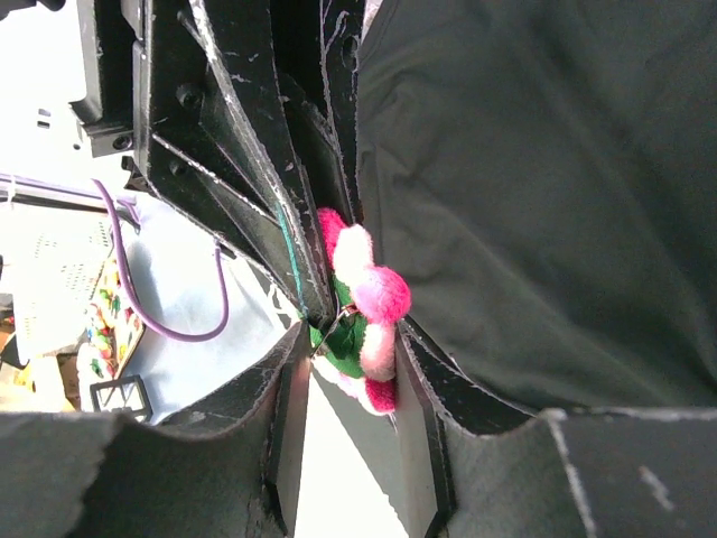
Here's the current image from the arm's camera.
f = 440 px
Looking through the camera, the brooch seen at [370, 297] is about 0.122m away.
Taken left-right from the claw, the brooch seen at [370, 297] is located 0.006m right.
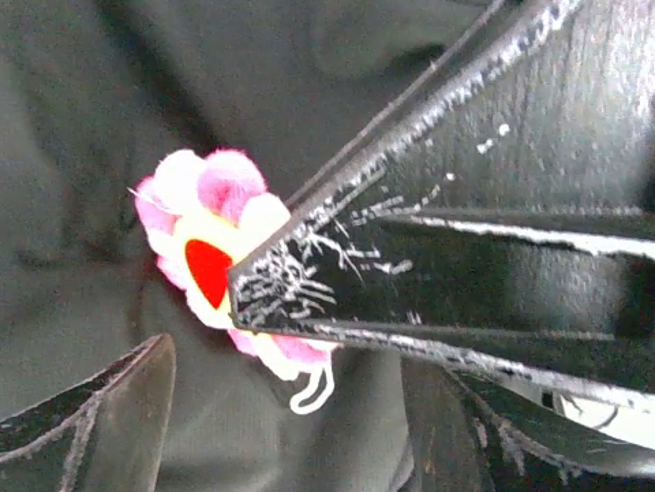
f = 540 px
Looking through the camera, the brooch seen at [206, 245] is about 0.135m away.
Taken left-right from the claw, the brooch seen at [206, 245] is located 0.020m left.
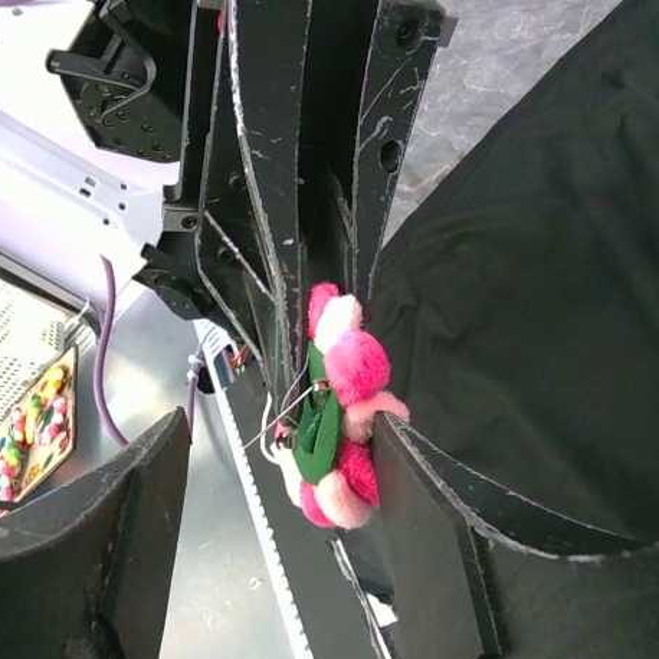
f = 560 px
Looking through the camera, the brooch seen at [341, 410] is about 0.147m away.
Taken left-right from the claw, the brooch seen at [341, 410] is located 0.016m right.
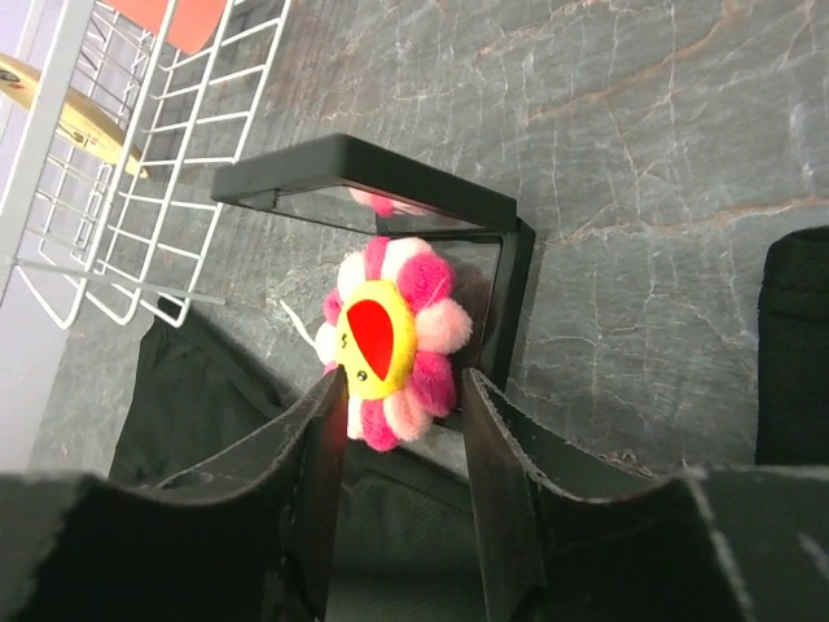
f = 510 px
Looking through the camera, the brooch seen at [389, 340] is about 0.159m away.
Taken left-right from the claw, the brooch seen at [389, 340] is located 0.005m left.
